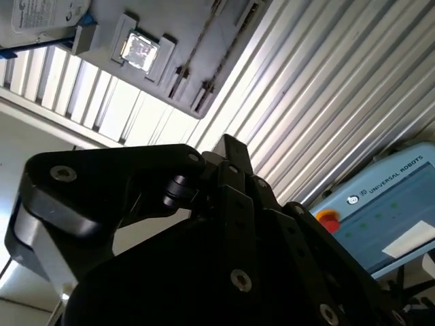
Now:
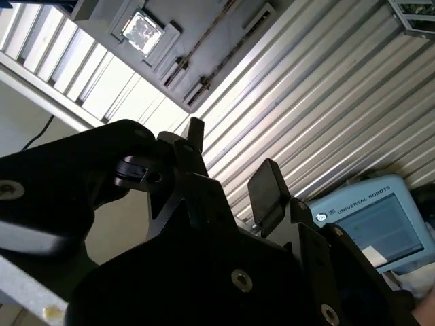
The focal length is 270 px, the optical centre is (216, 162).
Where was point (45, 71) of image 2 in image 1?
[60, 106]
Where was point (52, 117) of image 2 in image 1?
[75, 146]
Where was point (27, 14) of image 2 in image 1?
[36, 59]
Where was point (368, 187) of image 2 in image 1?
[398, 160]
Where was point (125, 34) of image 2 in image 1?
[124, 56]
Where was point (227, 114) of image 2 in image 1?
[236, 113]
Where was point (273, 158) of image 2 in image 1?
[292, 148]
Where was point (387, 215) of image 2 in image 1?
[426, 186]
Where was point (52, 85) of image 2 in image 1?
[69, 118]
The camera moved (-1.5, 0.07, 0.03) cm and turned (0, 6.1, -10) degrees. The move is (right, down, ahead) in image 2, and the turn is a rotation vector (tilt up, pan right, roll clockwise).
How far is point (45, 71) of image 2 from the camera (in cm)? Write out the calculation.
In image 1: (60, 106)
Lens distortion: small
Without the rotation = (60, 106) rotated by (0, -6.1, 10) degrees = (33, 71)
Disparity in x = 33 - 45 = -12 px
Pixels from centre = 33 - 216 = -183 px
Depth = (focal length * move right - pixels from centre * move ahead) / disparity = (270 * (-1.5) - (-183) * 0.03) / (-12) = (-405 - (-5.49)) / (-12) = -399.51 / (-12) = 33.3 cm
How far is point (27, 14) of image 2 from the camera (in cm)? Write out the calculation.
In image 1: (36, 59)
Lens distortion: small
Without the rotation = (36, 59) rotated by (0, -6.1, 10) degrees = (14, 16)
Disparity in x = 14 - 27 = -13 px
Pixels from centre = 14 - 216 = -202 px
Depth = (focal length * move right - pixels from centre * move ahead) / disparity = (270 * (-1.5) - (-202) * 0.03) / (-13) = (-405 - (-6.06)) / (-13) = -398.94 / (-13) = 30.7 cm
